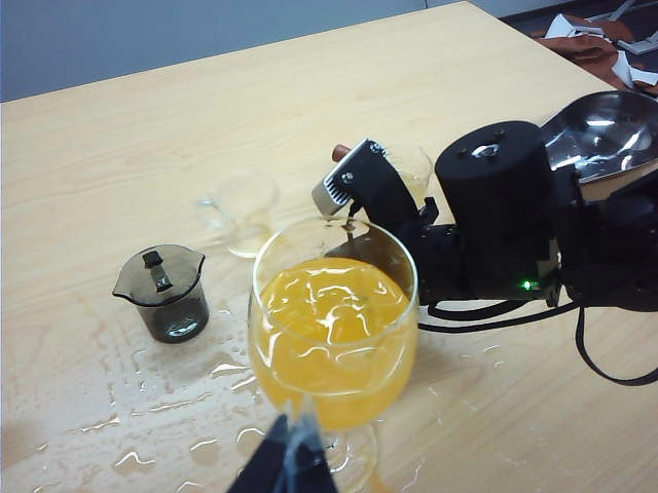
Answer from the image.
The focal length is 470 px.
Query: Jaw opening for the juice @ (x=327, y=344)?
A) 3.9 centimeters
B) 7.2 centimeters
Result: B
